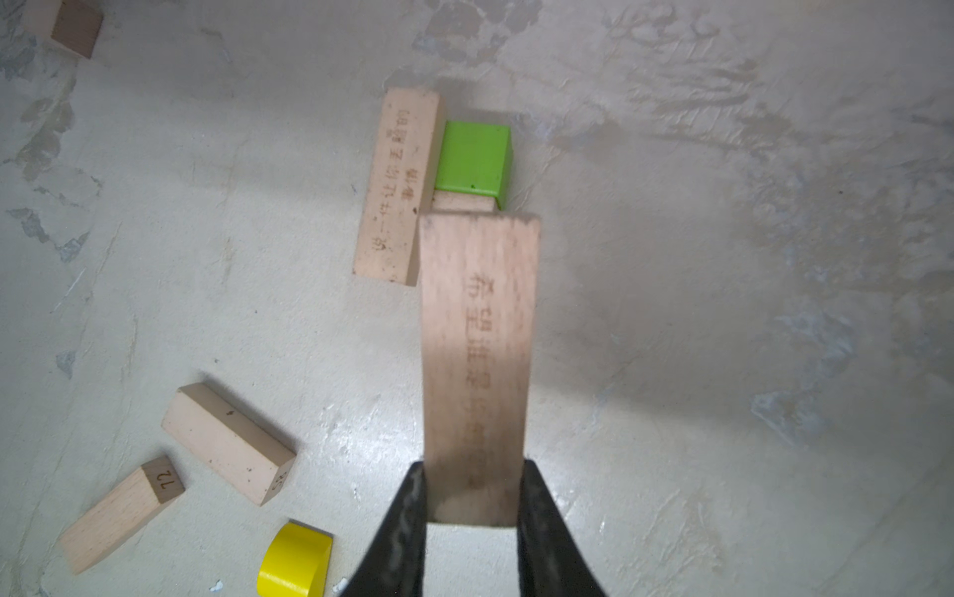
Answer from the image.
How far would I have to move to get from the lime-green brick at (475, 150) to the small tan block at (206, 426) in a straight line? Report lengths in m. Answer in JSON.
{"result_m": 0.198}
